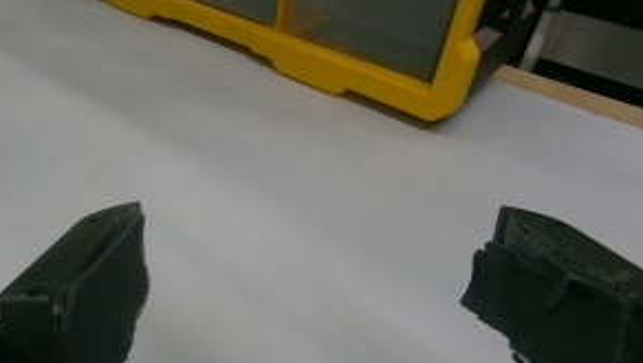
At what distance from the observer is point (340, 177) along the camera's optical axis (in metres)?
0.26

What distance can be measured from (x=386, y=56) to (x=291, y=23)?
74 millimetres

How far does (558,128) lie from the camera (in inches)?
13.25

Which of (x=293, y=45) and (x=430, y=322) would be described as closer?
(x=430, y=322)

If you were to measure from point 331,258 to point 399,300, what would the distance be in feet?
0.11

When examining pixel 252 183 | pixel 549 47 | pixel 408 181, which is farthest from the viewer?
pixel 549 47

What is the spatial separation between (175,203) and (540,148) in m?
0.22

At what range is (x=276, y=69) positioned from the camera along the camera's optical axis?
34.7 cm

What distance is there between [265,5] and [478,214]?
0.21m

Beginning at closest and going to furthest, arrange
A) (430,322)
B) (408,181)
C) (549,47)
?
1. (430,322)
2. (408,181)
3. (549,47)

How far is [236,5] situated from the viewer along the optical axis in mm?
362

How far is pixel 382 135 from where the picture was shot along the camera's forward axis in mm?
300

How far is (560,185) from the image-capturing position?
0.923 feet

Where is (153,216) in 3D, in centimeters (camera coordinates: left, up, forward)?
(7.7, -1.6, 21.3)

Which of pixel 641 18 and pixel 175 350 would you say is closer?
pixel 175 350

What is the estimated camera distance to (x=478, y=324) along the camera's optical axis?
0.19 m

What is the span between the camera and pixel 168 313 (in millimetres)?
173

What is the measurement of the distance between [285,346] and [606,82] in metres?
1.70

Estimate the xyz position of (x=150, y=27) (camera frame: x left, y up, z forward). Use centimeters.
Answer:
(14.2, 12.8, 39.0)

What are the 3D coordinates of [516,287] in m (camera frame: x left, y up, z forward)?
(-0.036, -0.020, 0.092)

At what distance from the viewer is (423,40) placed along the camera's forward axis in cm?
29.7

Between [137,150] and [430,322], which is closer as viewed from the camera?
[430,322]

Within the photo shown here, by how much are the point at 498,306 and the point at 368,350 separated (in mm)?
88
